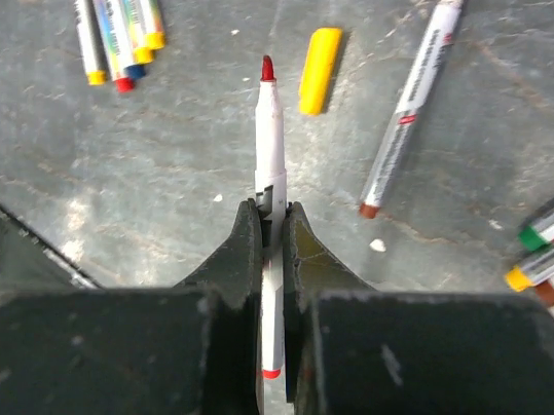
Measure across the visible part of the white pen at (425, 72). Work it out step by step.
Real span ~ 1.0 cm
Opposite edges: (412, 67), (435, 76)
Span in pixels = sqrt((435 - 412)**2 + (76 - 67)**2) = 25 px
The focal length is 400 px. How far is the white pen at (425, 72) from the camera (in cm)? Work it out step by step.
Depth = focal length * real span / span in pixels = 400 * 1.0 / 25 = 16.0 cm
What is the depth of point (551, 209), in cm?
16.7
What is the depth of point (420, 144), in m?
0.18
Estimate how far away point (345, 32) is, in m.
0.19
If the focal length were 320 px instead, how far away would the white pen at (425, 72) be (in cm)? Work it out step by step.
Depth = focal length * real span / span in pixels = 320 * 1.0 / 25 = 12.8 cm
